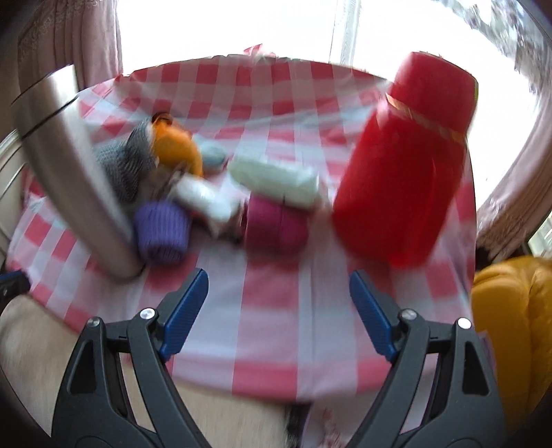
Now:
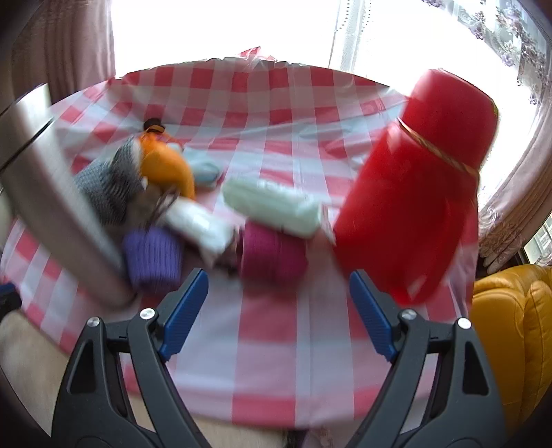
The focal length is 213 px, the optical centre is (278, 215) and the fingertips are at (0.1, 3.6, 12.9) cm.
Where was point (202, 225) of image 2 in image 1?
[209, 197]
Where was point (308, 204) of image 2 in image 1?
[307, 175]
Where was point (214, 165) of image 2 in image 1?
[221, 150]
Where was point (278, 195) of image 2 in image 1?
[279, 169]
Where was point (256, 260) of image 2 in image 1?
[259, 230]
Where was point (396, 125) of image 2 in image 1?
[385, 102]
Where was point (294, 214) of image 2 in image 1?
[295, 185]
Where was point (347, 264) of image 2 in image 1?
[347, 237]
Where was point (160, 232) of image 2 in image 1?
[170, 204]
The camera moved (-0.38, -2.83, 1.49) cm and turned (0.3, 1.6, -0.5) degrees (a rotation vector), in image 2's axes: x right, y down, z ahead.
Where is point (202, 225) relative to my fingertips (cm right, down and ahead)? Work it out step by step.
Same point in image 1: (209, 197)
Lens distortion: small
With the camera's turn undone = (209, 197) rotated by (-0.3, -1.6, 0.5) degrees = (203, 197)
Disparity in y = 197 - 225 = -28 px
Pixels from centre = 197 - 215 = -18 px
Depth = (focal length × move down - pixels from centre × move ahead) / disparity = (213 × (-2.83) - (-18) × 1.49) / (-28) = (-602.79 - (-26.82)) / (-28) = -575.97 / (-28) = 20.6 cm
Right of the camera ≈ -7.7 cm
Down from the camera ≈ 1.1 cm
From the fingertips = (right, down, depth) - fingertips = (-7.7, 1.1, 20.6) - (0.1, 3.6, 12.9) = (-7.8, -2.5, 7.7) cm
Between the fingers? no
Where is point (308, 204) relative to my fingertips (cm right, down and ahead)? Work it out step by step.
Same point in image 1: (307, 175)
Lens distortion: small
With the camera's turn undone = (307, 175) rotated by (-0.3, -1.6, 0.5) degrees = (301, 177)
Disparity in y = 177 - 204 = -27 px
Pixels from centre = 177 - 215 = -38 px
Depth = (focal length × move down - pixels from centre × move ahead) / disparity = (213 × (-2.83) - (-38) × 1.49) / (-27) = (-602.79 - (-56.62)) / (-27) = -546.17 / (-27) = 20.2 cm
Right of the camera = (x - centre x) × depth / focal length = (308 - 278) × 20.2 / 213 = 2.8 cm
Down from the camera = (y - centre y) × depth / focal length = (204 - 215) × 20.2 / 213 = -1.0 cm
From the fingertips = (right, down, depth) - fingertips = (2.8, -1.0, 20.2) - (0.1, 3.6, 12.9) = (2.7, -4.6, 7.3) cm
Between the fingers? no
